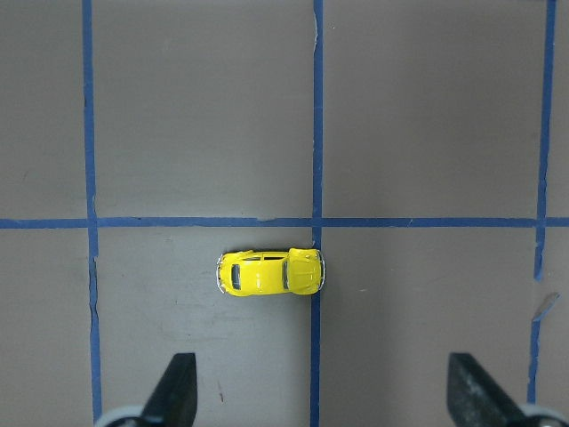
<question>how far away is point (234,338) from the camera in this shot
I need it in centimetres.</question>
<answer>45 centimetres.</answer>
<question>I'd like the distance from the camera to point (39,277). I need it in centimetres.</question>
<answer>45 centimetres.</answer>
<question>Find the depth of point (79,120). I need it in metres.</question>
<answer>0.44 metres.</answer>
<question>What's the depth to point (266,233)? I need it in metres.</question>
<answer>0.44 metres.</answer>
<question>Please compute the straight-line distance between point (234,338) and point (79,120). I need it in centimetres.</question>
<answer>29 centimetres.</answer>
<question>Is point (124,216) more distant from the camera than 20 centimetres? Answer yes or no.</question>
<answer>Yes.</answer>
